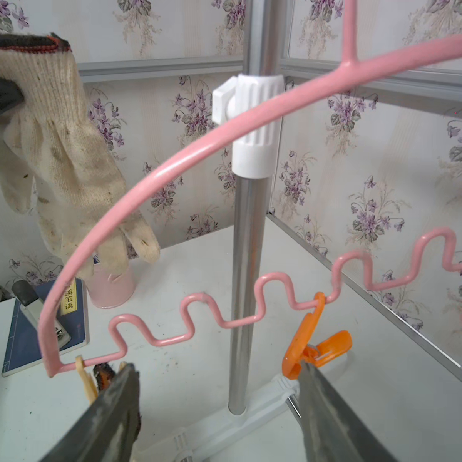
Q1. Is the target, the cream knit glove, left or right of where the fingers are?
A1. Hmm, left.

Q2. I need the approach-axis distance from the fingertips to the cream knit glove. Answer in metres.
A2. It's 0.150m.

